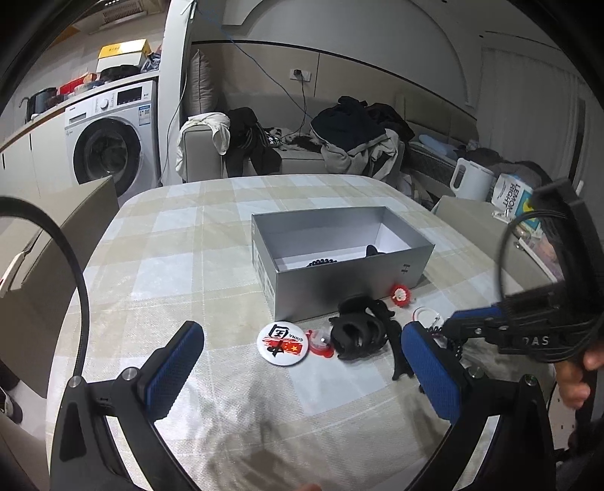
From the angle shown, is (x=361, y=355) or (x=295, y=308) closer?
(x=361, y=355)

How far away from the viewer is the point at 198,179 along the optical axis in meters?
1.011

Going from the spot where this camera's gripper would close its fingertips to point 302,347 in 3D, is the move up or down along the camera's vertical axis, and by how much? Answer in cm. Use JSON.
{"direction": "down", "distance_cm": 4.0}

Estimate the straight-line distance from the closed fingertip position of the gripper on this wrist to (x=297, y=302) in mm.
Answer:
64

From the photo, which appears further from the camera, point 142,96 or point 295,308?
point 142,96

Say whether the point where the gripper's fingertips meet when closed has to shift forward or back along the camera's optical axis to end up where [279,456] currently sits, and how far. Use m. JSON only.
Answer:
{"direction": "back", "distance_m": 0.019}

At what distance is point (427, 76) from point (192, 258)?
9.636 ft

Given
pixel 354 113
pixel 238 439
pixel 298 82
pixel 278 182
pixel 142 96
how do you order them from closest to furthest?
pixel 238 439 → pixel 278 182 → pixel 142 96 → pixel 354 113 → pixel 298 82

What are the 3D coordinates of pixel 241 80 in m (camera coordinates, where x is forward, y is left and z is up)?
(1.330, 0.452, 1.335)

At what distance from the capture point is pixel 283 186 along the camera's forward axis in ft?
1.655

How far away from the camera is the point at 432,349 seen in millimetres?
80

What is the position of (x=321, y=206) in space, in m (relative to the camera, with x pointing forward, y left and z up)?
(0.432, -0.036, 0.097)

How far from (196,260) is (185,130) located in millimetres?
946

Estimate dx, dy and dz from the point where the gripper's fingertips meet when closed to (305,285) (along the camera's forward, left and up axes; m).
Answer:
(0.056, -0.003, 0.012)

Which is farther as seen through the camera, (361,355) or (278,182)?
(278,182)

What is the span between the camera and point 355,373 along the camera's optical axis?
0.564 ft

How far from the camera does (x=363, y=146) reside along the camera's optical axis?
1.218 metres

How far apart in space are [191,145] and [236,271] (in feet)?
3.070

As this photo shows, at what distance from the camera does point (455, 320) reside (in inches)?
6.46

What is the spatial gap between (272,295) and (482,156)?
8.151 ft

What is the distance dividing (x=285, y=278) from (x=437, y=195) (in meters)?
2.061

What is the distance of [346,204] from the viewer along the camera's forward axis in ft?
1.484

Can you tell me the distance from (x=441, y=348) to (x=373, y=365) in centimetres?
11.4

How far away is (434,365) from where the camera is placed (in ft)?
0.238

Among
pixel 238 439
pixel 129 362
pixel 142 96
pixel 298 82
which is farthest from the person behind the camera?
pixel 298 82

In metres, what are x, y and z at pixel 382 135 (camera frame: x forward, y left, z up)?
(1.224, -0.496, 0.753)

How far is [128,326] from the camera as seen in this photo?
0.174m
